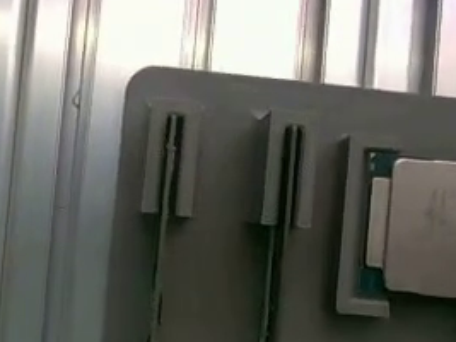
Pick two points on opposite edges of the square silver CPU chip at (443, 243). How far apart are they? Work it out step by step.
Physical size ≈ 4.3 cm
Edge pixels: (440, 297), (450, 162)
Size in pixels = √((450 − 440)² + (297 − 162)²) = 135 px
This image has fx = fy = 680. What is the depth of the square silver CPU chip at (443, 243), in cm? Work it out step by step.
Depth = focal length × physical size / size in pixels = 680 × 4.3 / 135 = 21.7 cm
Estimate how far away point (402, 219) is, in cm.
21.2
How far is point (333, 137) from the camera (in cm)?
22.6
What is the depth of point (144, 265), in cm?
22.4
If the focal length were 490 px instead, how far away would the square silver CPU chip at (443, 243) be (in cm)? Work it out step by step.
Depth = focal length × physical size / size in pixels = 490 × 4.3 / 135 = 15.6 cm
